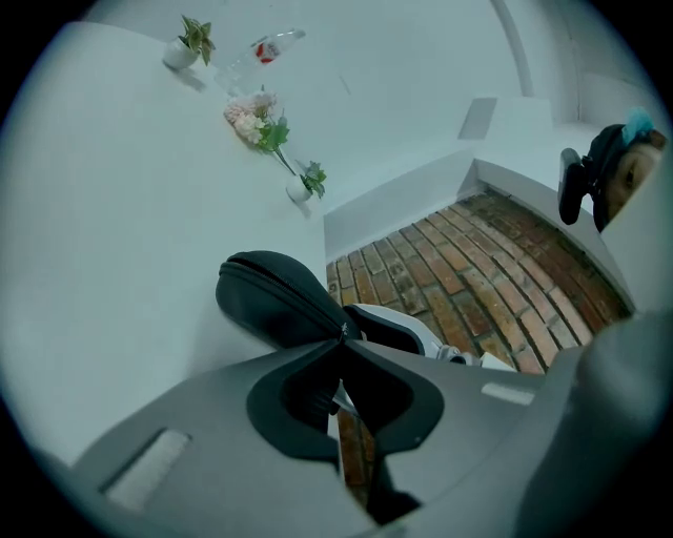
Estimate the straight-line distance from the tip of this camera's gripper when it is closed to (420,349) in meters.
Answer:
0.08

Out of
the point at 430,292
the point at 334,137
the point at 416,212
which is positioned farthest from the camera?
the point at 416,212

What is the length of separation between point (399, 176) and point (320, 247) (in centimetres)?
39.7

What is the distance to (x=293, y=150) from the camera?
510 millimetres

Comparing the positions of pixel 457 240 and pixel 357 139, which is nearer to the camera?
pixel 457 240

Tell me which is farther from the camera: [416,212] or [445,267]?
[416,212]

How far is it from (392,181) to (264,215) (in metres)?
0.48

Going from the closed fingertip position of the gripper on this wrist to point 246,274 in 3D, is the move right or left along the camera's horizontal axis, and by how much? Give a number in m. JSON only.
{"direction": "left", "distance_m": 0.072}

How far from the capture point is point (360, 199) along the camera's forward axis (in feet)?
1.78

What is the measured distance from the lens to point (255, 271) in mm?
100

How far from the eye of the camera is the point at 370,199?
1.782 ft

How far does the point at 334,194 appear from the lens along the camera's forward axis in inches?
23.31

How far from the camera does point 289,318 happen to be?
0.340ft

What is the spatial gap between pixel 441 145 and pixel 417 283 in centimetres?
61.8

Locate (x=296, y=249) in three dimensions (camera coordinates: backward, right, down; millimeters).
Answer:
(-257, -72, -27)

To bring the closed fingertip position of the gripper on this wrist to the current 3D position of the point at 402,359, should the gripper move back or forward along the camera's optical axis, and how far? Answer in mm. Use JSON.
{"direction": "back", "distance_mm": 36}

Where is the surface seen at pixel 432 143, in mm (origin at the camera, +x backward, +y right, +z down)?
(-521, 404, -531)

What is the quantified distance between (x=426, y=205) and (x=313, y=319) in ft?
2.15

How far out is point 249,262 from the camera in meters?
0.10

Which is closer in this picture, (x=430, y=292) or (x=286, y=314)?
(x=286, y=314)

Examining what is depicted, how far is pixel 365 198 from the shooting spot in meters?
0.54

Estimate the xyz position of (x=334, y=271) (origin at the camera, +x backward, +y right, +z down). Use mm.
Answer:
(-640, -18, 24)

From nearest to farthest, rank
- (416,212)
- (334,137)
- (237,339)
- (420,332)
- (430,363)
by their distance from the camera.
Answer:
(430,363) → (237,339) → (420,332) → (334,137) → (416,212)

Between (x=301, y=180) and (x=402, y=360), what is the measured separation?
0.35 m

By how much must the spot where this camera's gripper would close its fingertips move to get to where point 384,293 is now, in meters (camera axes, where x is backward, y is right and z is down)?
(-0.355, 0.129, 0.032)

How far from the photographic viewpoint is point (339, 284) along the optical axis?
58.3 centimetres

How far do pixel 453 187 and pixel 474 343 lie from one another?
58.2cm
